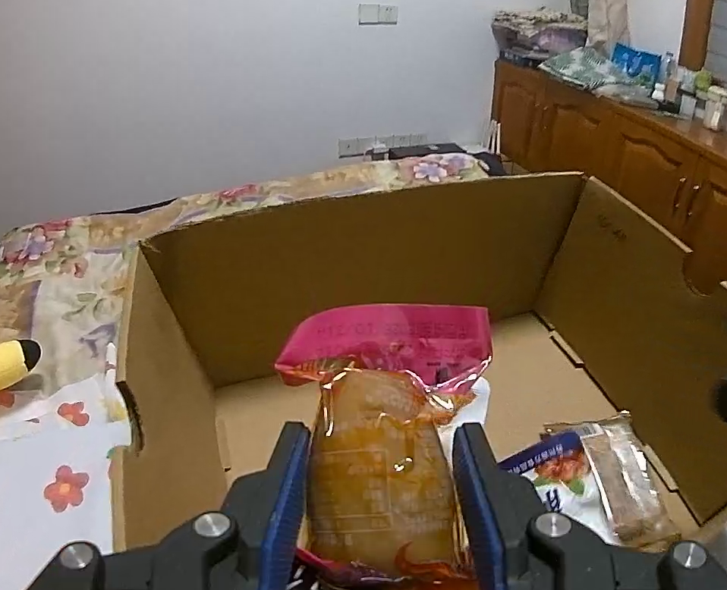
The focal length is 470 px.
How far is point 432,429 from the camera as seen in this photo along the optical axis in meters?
0.108

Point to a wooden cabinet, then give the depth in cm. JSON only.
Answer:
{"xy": [693, 192], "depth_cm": 113.0}

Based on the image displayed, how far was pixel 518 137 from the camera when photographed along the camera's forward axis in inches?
77.40

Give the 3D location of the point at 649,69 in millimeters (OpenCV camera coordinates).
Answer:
(1110, -911, 1430)

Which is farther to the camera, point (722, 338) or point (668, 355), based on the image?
point (668, 355)

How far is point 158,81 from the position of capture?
157.4cm

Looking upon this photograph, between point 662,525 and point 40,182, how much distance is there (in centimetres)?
218.2

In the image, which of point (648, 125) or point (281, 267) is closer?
point (281, 267)

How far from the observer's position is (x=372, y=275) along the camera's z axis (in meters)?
0.300

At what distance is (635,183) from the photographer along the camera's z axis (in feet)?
4.480

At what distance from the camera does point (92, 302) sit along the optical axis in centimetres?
84.2

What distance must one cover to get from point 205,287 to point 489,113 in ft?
7.145

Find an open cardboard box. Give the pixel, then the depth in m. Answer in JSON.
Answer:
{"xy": [359, 237], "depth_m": 0.282}

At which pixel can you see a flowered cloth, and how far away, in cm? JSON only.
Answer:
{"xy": [17, 510], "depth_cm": 22.1}

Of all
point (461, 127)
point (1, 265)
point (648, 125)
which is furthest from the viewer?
point (461, 127)

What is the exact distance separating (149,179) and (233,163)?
14.57 inches

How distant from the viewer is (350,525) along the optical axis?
0.310ft

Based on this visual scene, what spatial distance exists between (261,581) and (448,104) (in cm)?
222.9

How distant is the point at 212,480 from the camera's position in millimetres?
226

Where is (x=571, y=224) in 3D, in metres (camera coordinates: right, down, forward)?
(0.155, -0.054, 0.322)
